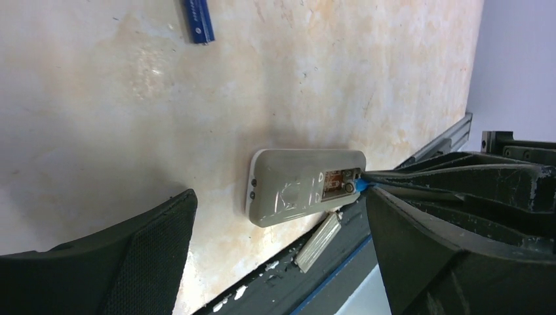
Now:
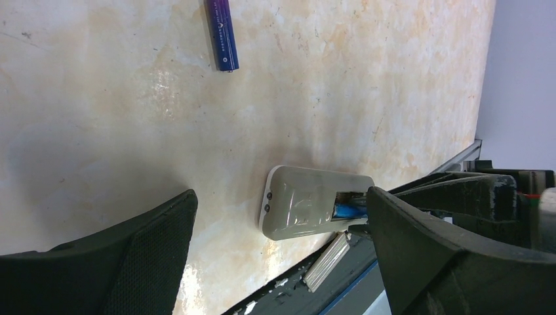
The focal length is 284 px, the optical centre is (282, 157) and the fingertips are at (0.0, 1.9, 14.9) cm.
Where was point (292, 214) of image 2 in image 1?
[279, 200]
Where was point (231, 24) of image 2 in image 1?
out of view
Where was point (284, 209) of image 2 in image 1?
[271, 195]
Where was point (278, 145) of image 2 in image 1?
[262, 124]
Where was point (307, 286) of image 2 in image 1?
[299, 267]
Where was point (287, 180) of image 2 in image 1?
[272, 166]
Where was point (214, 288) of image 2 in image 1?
[201, 275]
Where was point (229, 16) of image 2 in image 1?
out of view
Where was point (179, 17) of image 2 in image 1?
out of view
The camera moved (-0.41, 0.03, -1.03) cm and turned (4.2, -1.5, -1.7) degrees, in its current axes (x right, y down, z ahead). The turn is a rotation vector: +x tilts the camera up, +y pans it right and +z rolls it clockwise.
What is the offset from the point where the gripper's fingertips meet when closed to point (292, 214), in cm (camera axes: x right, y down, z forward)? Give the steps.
Match in image 1: (279, 200)
Lens distortion: small
Without the rotation = (279, 200) rotated by (-4.2, 1.5, 1.7) degrees = (285, 222)
Parallax in y = 222 - 214 = 8 px, too small to triangulate
Estimated depth ~ 18.7 cm
Right of the camera = (x - centre x) * depth / focal length = (292 - 282) * 18.7 / 284 = 0.7 cm
Down from the camera = (y - centre y) * depth / focal length = (214 - 157) * 18.7 / 284 = 3.8 cm
From the fingertips = (right, down, depth) - fingertips = (0.7, 3.8, 18.7) - (0.0, 1.9, 14.9) = (0.7, 1.9, 3.8) cm
Would the fingertips close on that exact spot? no
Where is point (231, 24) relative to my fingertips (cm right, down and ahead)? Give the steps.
Match in image 1: out of view, so can't triangulate
Estimated depth ~ 14.3 cm
Right of the camera = (x - centre x) * depth / focal length = (231 - 282) * 14.3 / 284 = -2.6 cm
Down from the camera = (y - centre y) * depth / focal length = (24 - 157) * 14.3 / 284 = -6.7 cm
From the fingertips = (right, down, depth) - fingertips = (-2.6, -6.7, 14.3) - (0.0, 1.9, 14.9) = (-2.6, -8.6, -0.6) cm
Would the fingertips close on that exact spot? no
